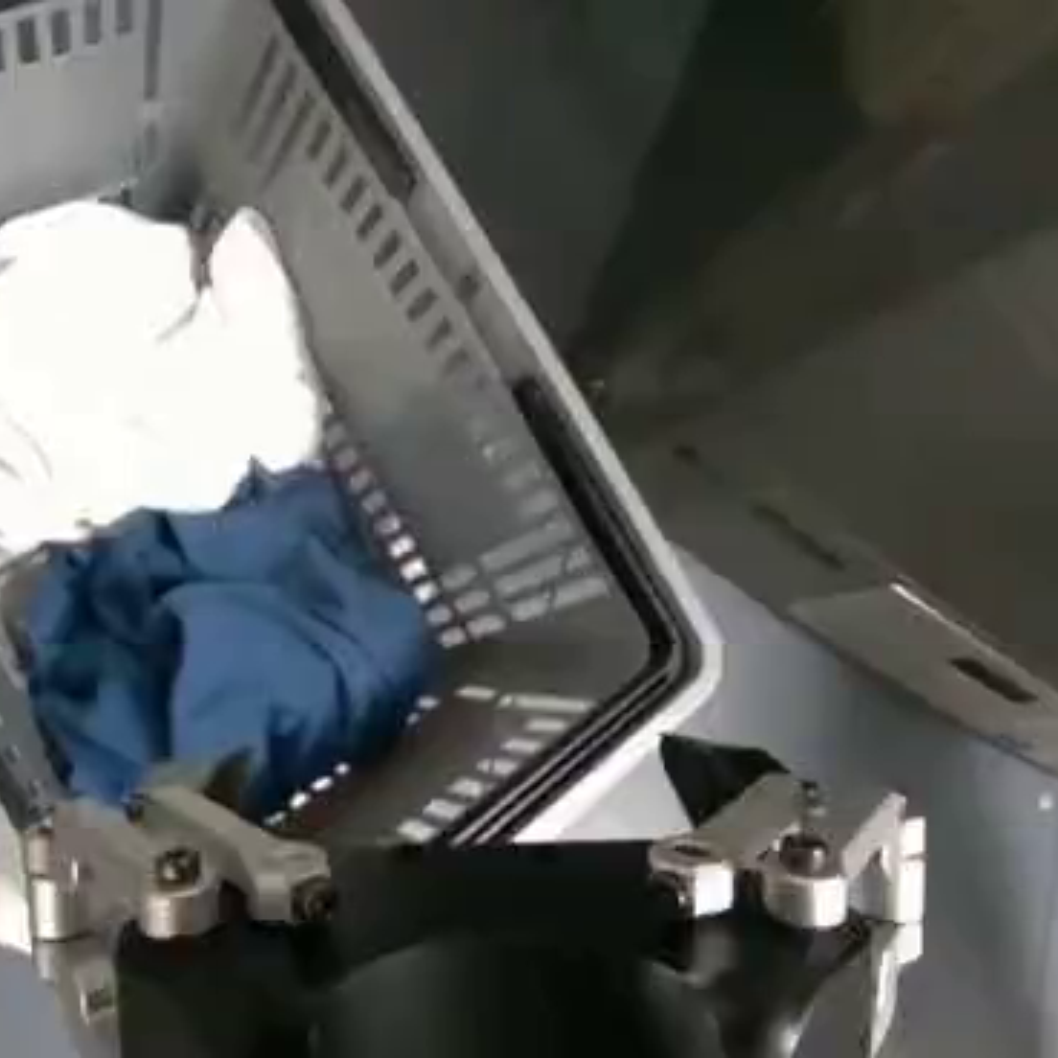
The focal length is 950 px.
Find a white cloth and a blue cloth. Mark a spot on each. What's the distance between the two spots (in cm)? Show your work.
White cloth: at (99, 386), depth ≈ 50.9 cm
Blue cloth: at (228, 633), depth ≈ 46.1 cm
Offset in the image plane ≈ 15.1 cm
Depth offset = 50.9 - 46.1 = 4.8 cm
Total distance = sqrt(offset in the image plane^2 + depth offset^2) = sqrt(15.1^2 + 4.8^2) = 15.8 cm
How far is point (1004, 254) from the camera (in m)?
0.379
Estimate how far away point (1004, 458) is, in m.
0.480
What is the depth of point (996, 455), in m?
0.481
